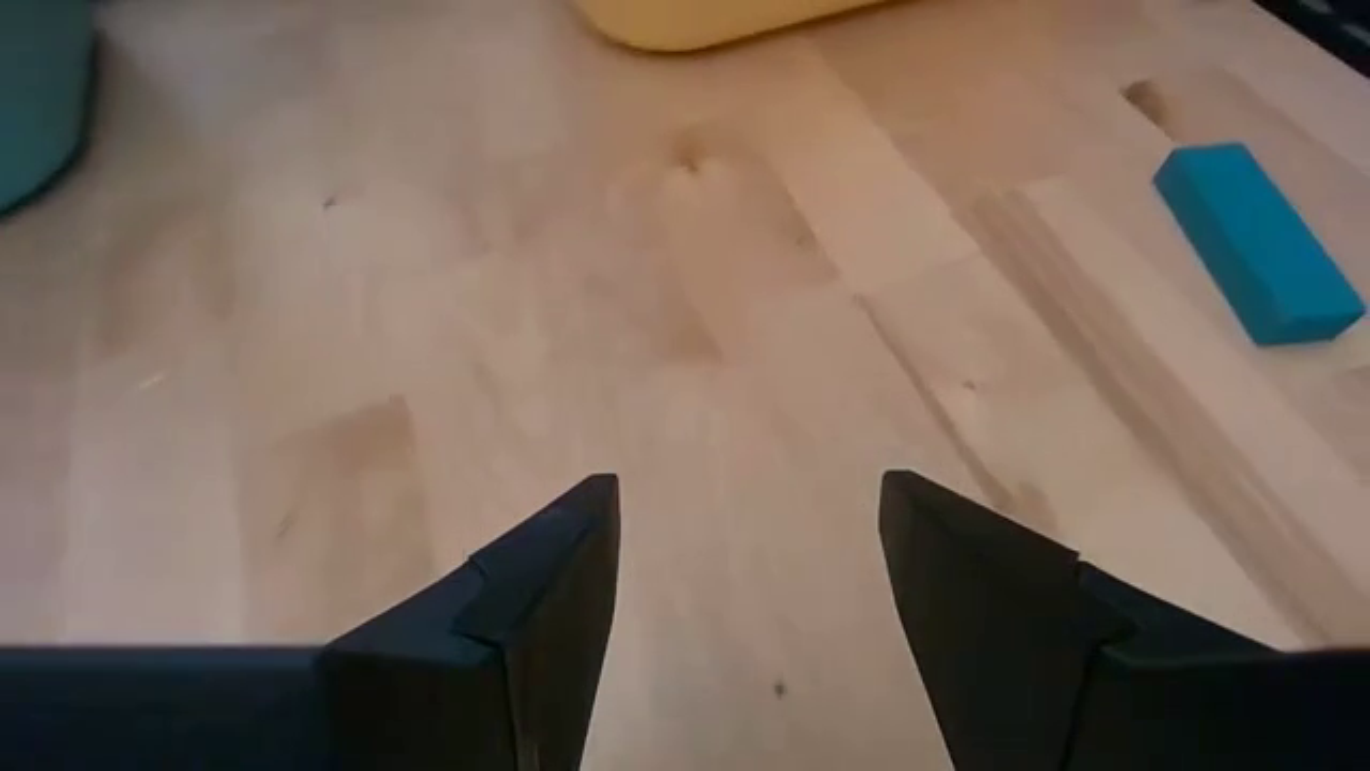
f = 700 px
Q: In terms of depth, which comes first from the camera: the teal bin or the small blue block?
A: the small blue block
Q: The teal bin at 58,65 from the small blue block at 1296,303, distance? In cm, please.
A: around 42.2 centimetres
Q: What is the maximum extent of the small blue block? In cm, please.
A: around 7.4 centimetres
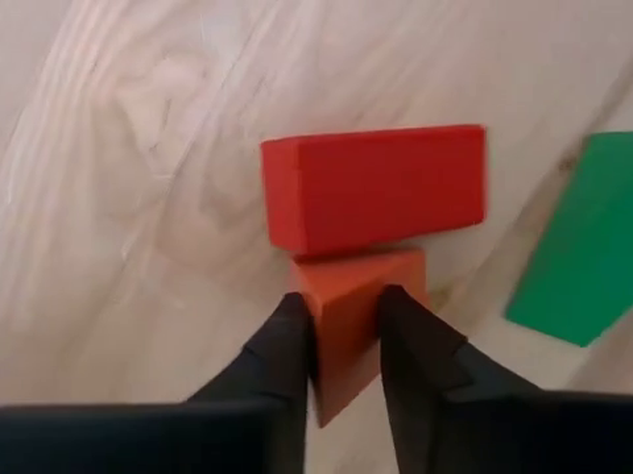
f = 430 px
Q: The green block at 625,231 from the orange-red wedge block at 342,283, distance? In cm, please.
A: around 7.5 centimetres
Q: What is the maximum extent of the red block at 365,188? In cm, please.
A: around 5.5 centimetres
